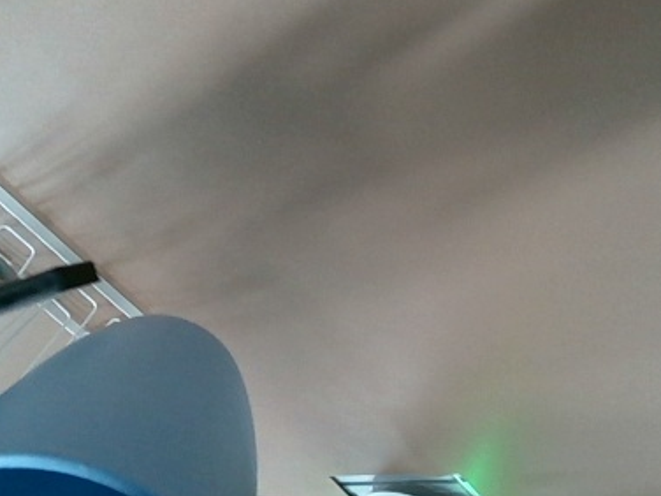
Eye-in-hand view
Camera-to-spot at 445,227 range? Answer: 18.8 inches.
how far is the spot at 222,178 from the spot at 65,85 in real life Answer: 5.5 inches.
Need the closer of the spot at 65,85 and the spot at 477,69 to the camera. Answer: The spot at 477,69.
Find the distance between the spot at 461,116 and the camera. Answer: 16.3 inches.
Work out how far the spot at 322,470 is from the camera's viewpoint. Answer: 32.8 inches.
Estimate depth: the spot at 468,217. Answer: 18.3 inches.
